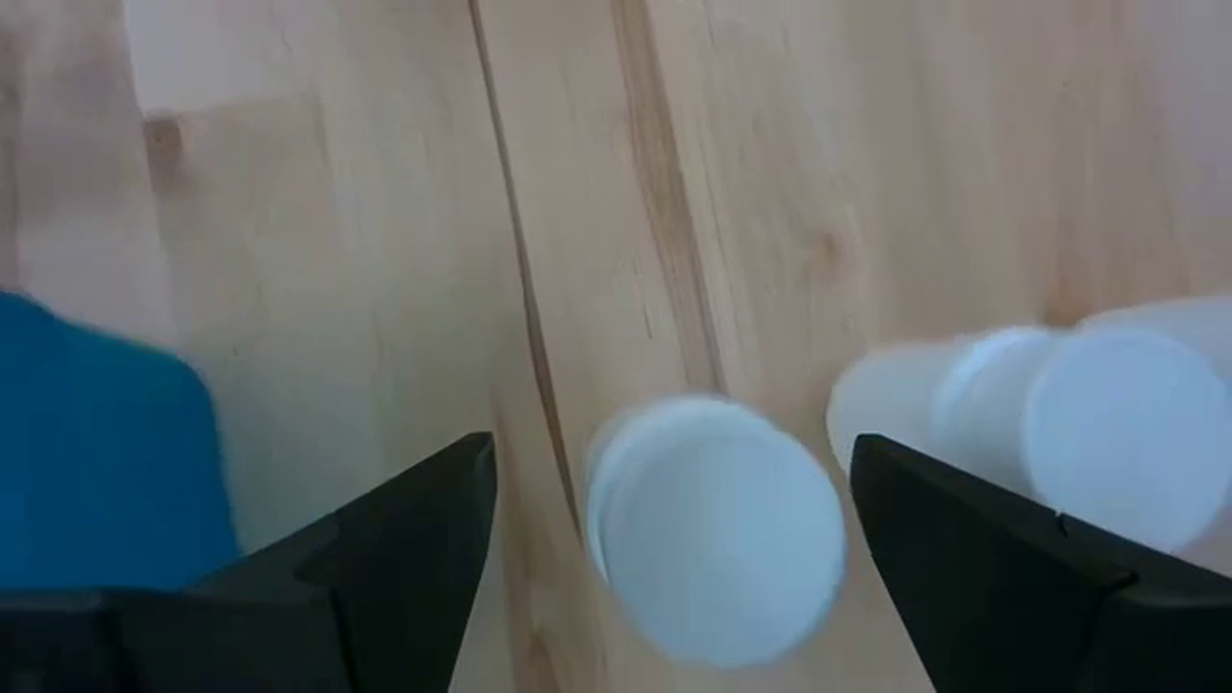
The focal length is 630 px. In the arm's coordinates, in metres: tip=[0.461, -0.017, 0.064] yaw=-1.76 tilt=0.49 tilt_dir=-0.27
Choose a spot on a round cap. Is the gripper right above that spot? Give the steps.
Round cap: pixel (717, 539)
Spot straight below the gripper: (679, 460)
Error right in the picture ≈ 0.003 m
Error up in the picture ≈ -0.012 m
Picture right, in the arm's axes = (cos(yaw), sin(yaw)) = (cos(-1.76), sin(-1.76)) = (-0.188, -0.982)
Picture up, in the arm's axes = (-sin(yaw), cos(yaw)) = (0.982, -0.188)
Move = error right × picture right + error up × picture up = 0.003 × (-0.188, -0.982) + (-0.012) × (0.982, -0.188) = (-0.012, -0.001) m
Goal = tip + move = (0.461, -0.017) + (-0.012, -0.001) = (0.449, -0.018) m
Distance to move = √((-0.012)² + (-0.001)²) = 0.012 m
Lined up (within 0.02 m)? 0.012 < 0.02, so yes
